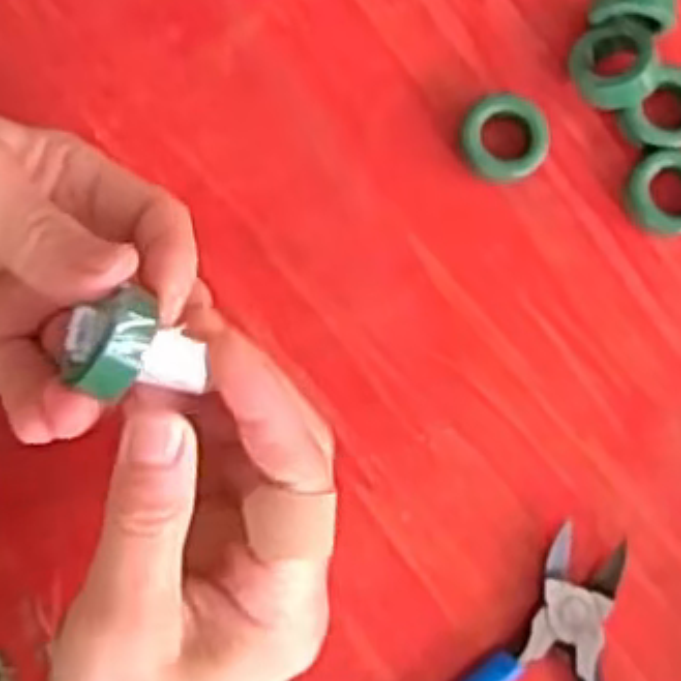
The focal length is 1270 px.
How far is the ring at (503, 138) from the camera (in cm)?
45.5
